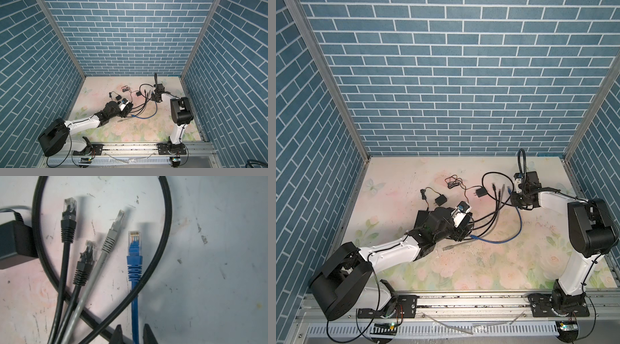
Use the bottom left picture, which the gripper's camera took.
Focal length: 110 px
(1) Which is further into the scene, point (56, 253) or the blue plug @ (134, 242)?
Solution: Of point (56, 253) and the blue plug @ (134, 242), the one farther from the camera is point (56, 253).
(2) distance from the blue plug @ (134, 242) to the grey plug @ (115, 224)?
Solution: The 3D distance between the blue plug @ (134, 242) and the grey plug @ (115, 224) comes to 2.7 centimeters.
(3) What depth would a depth sensor at the camera report for point (31, 297)?
Solution: The depth of point (31, 297) is 12.6 centimeters.
